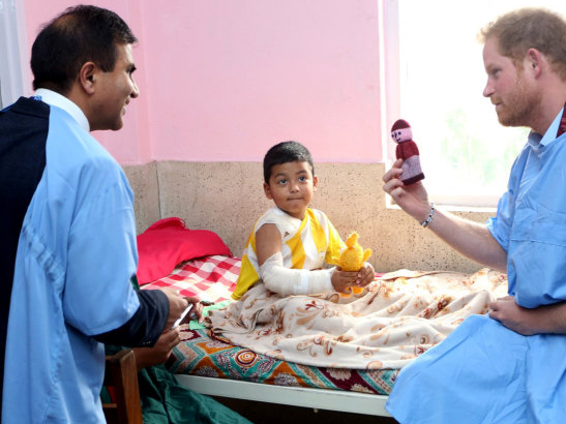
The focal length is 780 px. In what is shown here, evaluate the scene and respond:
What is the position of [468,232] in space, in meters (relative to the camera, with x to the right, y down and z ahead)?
(0.58, 0.06, 2.44)

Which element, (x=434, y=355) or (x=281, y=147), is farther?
(x=281, y=147)

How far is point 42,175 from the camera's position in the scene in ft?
5.42

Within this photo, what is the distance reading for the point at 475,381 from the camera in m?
2.06

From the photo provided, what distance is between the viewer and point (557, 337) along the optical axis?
78.9 inches

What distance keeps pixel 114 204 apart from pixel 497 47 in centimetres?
110

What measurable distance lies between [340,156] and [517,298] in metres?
1.76

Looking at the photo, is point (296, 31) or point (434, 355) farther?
point (296, 31)

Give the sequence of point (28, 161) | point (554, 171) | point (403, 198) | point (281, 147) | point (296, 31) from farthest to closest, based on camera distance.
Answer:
point (296, 31)
point (281, 147)
point (403, 198)
point (554, 171)
point (28, 161)

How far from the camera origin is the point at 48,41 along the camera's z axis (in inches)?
72.1

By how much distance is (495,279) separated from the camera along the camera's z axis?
3.22m

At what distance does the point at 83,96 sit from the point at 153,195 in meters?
2.28

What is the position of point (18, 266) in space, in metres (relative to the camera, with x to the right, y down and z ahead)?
(-0.56, 0.12, 1.66)

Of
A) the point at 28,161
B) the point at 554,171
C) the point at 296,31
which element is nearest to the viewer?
the point at 28,161

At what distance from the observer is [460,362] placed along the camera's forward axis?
210cm

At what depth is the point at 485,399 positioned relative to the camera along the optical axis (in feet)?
6.64

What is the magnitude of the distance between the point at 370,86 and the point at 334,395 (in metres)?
1.61

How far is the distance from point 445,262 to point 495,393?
5.13 feet

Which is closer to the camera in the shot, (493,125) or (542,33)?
(542,33)

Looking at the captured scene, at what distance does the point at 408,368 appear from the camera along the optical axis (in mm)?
2157

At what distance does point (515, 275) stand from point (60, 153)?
49.9 inches

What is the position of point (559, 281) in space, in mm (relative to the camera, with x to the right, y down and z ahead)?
(701, 177, 1960)

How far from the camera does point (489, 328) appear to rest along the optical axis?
2.16m
